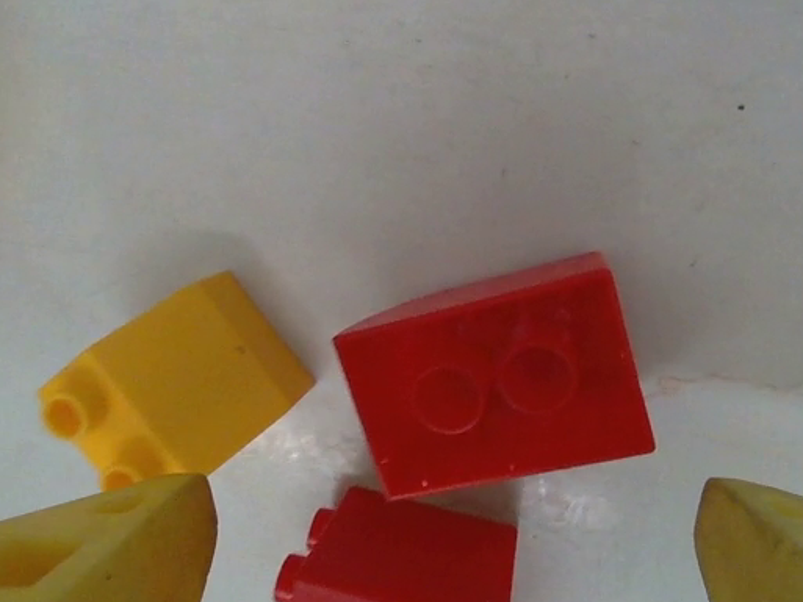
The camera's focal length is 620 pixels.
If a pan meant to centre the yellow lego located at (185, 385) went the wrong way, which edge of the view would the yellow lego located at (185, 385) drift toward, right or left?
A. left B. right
A
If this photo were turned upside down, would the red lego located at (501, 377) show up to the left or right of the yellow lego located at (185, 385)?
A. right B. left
B
